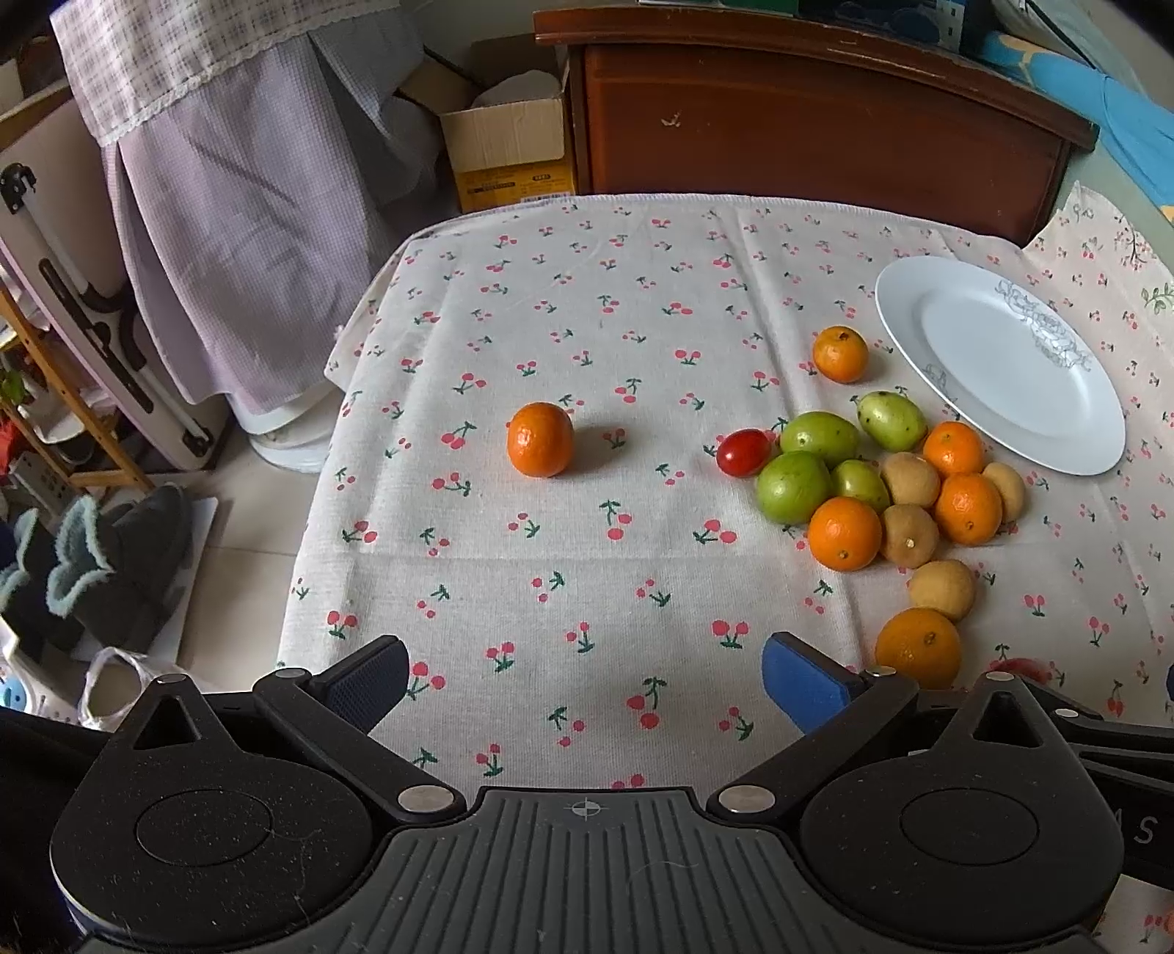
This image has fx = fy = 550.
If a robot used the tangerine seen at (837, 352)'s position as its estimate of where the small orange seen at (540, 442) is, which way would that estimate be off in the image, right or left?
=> right
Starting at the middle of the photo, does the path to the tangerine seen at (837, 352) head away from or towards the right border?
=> towards
